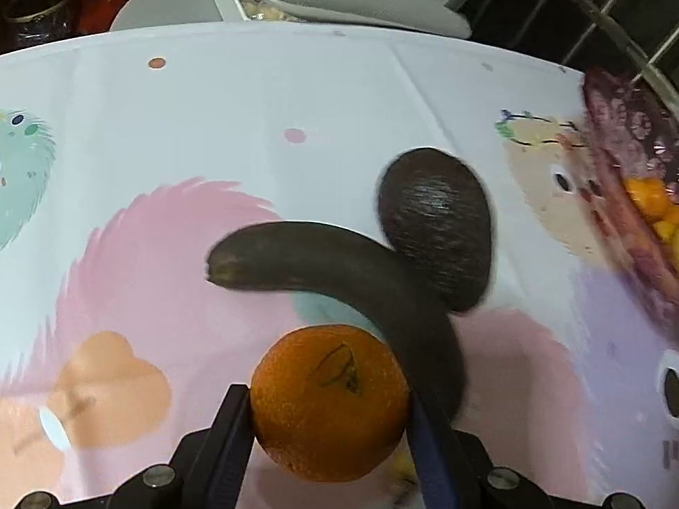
1. To set a cup at the far left of the pair in the image, next to which object should it go, the orange mandarin located at 330,402 or the dark avocado?
The orange mandarin
2. If a horizontal line sweeps down the photo from its top edge, which would it touch first, the orange mandarin located at 330,402 or the dark avocado?
The dark avocado
3. If the robot pushed the dark avocado sideways toward the blackened banana, would it push to the right or left, as seen by the camera?
Left
4. If the photo were flipped upside down, which of the orange mandarin located at 330,402 or the dark avocado would end up nearer the bottom edge?
The dark avocado
5. Measured horizontally, which side edge of the photo is a longer distance from the purple plate located at 666,208: right or left?
Left
